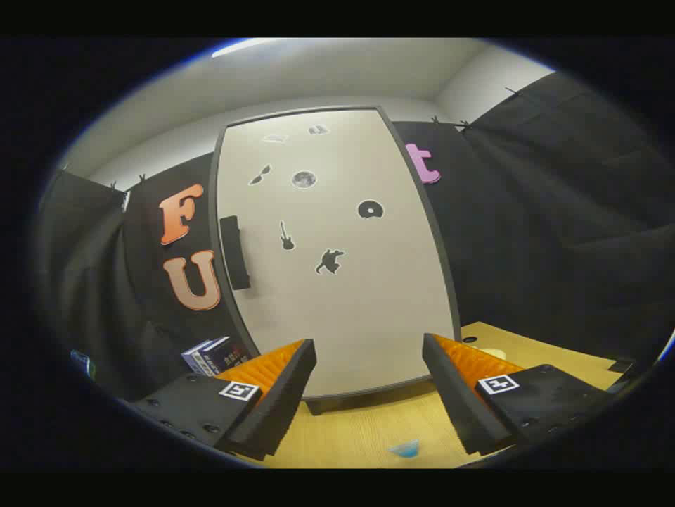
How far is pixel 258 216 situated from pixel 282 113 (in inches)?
12.06

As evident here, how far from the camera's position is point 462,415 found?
57mm

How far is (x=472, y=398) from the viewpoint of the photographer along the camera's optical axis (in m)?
0.058

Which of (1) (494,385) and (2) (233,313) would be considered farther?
(2) (233,313)

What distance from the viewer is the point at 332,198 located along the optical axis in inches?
14.99

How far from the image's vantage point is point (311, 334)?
348 millimetres

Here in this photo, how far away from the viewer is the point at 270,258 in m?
0.362

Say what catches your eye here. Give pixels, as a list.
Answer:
- closed cabinet door (339, 253)

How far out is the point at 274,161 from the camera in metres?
0.391

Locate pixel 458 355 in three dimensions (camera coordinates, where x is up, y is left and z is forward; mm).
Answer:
(-67, -66, 102)

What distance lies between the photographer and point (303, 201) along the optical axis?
378 mm

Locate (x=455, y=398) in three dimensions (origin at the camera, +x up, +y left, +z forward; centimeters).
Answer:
(-7.4, -4.9, 6.8)

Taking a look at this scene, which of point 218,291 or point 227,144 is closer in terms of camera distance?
point 227,144

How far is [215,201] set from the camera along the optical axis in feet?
1.220

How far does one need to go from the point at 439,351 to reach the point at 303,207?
12.97 inches

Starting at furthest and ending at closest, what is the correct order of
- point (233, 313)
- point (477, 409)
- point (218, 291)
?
point (218, 291)
point (233, 313)
point (477, 409)

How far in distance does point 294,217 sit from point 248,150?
0.688 ft

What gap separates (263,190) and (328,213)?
132 mm
